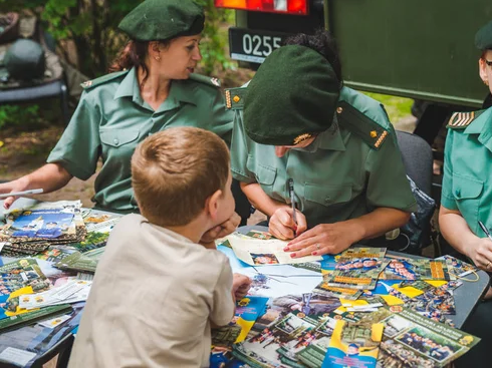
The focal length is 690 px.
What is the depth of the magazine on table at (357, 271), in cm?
224.6
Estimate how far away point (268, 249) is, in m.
2.406
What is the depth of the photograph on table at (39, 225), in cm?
262.3
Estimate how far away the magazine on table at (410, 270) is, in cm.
222.9
